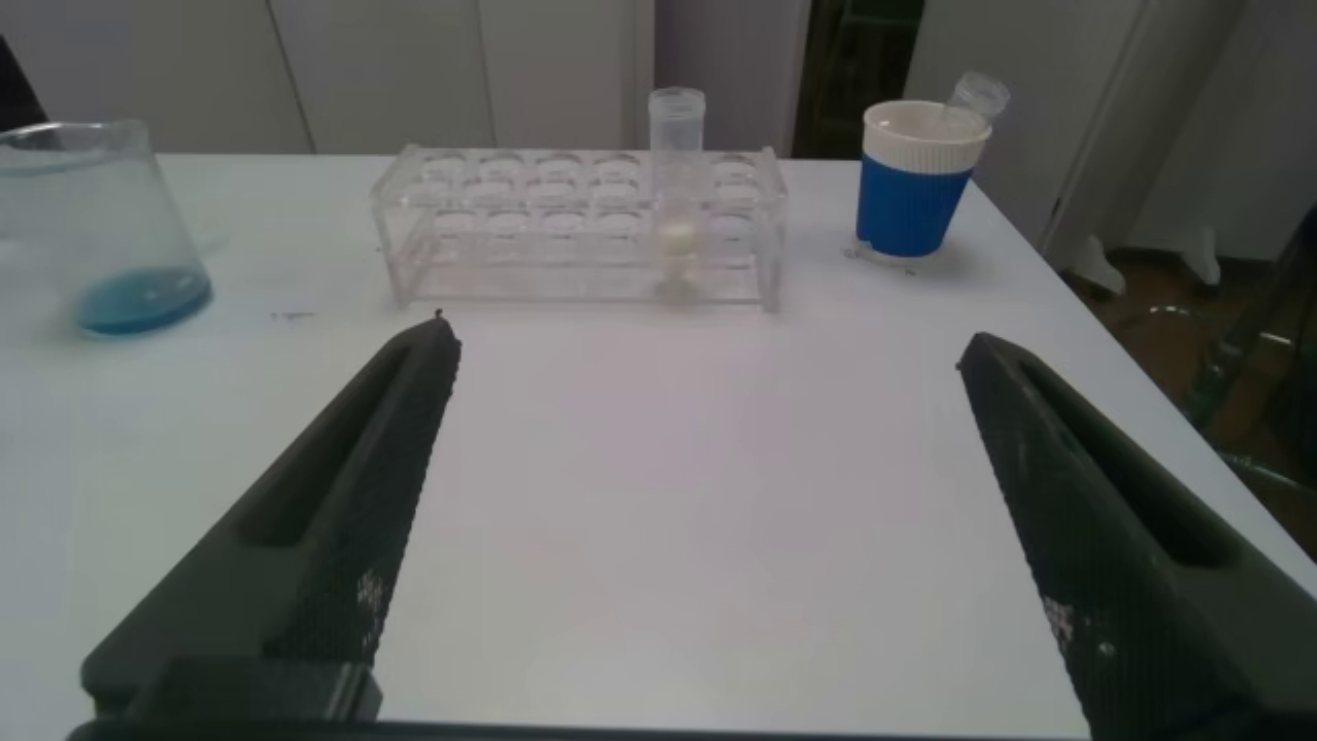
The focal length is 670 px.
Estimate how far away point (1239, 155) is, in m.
1.640
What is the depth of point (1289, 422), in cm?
125.3
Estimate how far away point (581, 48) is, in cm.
107.8
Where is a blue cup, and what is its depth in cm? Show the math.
Pixel: (927, 136)
Edge pixels: (918, 256), (929, 104)
Apparent span = sqrt((929 - 918)**2 + (256 - 104)**2) = 152 px
Actual span ~ 10.1 cm
Depth = focal length * actual span / apparent span = 670 * 10.1 / 152 = 44.5 cm
